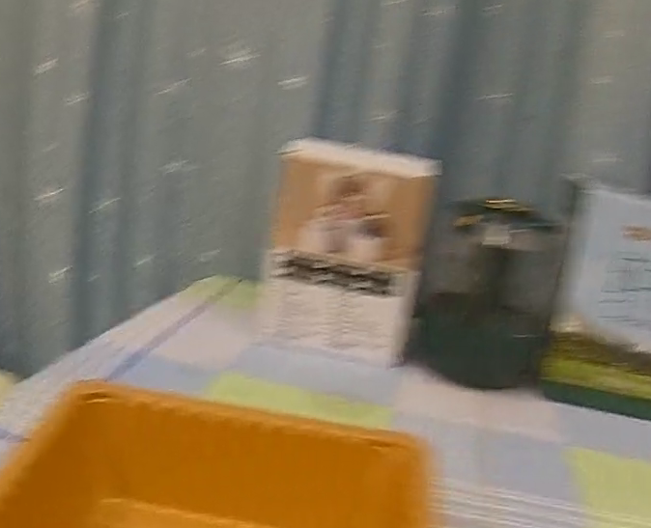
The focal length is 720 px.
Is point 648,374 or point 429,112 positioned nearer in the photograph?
point 648,374

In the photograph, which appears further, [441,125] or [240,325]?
[441,125]

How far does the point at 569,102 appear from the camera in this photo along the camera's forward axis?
74.7 cm

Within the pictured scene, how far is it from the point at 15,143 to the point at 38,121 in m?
0.07

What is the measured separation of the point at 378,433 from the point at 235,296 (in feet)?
1.34

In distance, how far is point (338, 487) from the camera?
0.40 m

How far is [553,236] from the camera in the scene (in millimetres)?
630

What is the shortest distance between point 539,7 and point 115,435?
69.7cm

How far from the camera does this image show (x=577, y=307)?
24.37 inches

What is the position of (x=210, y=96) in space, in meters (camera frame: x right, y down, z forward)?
(-0.141, -0.211, 0.873)

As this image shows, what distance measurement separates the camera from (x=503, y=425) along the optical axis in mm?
575

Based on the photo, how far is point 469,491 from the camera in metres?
0.47

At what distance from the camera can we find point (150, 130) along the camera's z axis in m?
0.90

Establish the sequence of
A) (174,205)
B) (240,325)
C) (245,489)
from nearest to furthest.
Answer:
(245,489) < (240,325) < (174,205)

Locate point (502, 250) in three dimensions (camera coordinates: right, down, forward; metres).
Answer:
(0.156, -0.014, 0.628)

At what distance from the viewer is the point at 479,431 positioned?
1.831 ft

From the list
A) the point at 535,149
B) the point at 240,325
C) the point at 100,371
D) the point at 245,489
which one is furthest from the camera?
the point at 535,149

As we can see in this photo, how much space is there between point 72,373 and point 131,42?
0.50 m

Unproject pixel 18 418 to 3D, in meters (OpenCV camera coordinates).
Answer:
(-0.221, 0.105, 0.477)

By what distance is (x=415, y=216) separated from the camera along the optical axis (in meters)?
0.63

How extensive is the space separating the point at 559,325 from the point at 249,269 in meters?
0.42

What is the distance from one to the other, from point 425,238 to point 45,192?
0.55 m

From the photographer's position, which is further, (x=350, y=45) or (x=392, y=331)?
(x=350, y=45)
